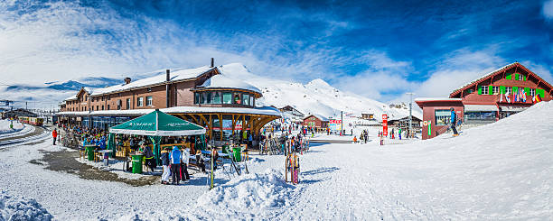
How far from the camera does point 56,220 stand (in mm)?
5641

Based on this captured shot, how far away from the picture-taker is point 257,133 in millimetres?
25297

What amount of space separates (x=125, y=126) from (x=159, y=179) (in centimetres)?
501

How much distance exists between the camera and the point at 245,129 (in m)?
23.5

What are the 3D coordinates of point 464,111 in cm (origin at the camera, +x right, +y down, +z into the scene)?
(2182, 10, 2866)

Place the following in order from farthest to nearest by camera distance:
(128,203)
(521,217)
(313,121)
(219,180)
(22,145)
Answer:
(313,121), (22,145), (219,180), (128,203), (521,217)

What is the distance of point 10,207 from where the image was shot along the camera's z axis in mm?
4789

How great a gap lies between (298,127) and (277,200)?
182ft

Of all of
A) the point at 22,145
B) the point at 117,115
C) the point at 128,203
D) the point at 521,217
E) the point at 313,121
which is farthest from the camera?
the point at 313,121

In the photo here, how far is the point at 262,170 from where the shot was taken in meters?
12.4

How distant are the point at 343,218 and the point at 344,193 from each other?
7.30 feet

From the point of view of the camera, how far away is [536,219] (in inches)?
195

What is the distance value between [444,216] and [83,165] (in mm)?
15626

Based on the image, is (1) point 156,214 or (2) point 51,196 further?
(2) point 51,196

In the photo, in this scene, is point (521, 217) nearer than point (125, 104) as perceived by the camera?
Yes

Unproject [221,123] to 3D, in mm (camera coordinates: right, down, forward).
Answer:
(-4778, 1106, 21625)

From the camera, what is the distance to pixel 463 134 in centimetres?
1536

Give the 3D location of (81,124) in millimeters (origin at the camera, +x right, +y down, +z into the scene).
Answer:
(-33400, 2480, 42438)

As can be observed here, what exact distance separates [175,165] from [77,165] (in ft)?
23.2

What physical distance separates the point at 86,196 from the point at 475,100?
36825mm

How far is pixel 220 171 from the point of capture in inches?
460

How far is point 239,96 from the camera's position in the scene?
2334 cm

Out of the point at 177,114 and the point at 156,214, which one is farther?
the point at 177,114
